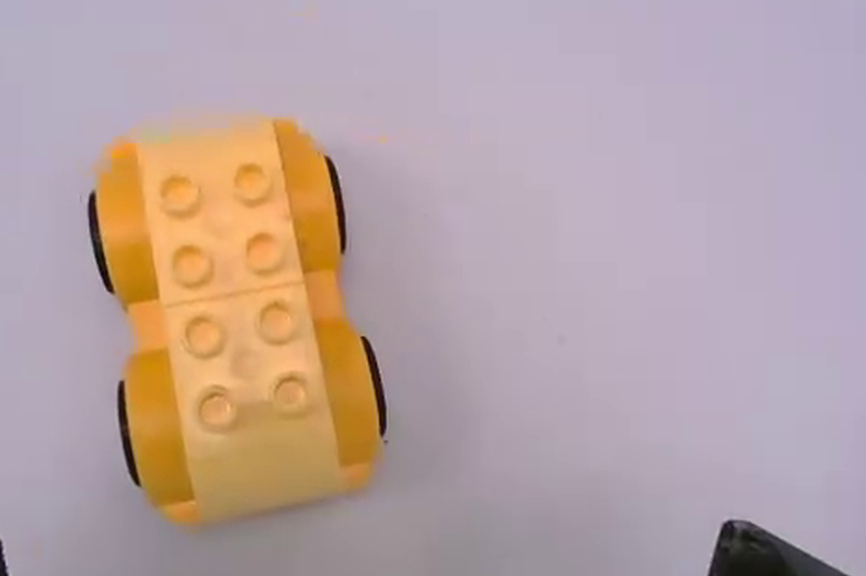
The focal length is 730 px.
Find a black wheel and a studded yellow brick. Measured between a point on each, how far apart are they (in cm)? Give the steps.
Black wheel: at (95, 227), depth ≈ 17.0 cm
Studded yellow brick: at (251, 404), depth ≈ 15.3 cm
Gap in the image plane ≈ 5.5 cm
Depth gap = 17.0 - 15.3 = 1.7 cm
Distance = sqrt(gap in the image plane^2 + depth gap^2) = sqrt(5.5^2 + 1.7^2) = 5.8 cm
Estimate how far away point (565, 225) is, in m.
0.214
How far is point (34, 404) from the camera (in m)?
0.186
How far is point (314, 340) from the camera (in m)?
0.158
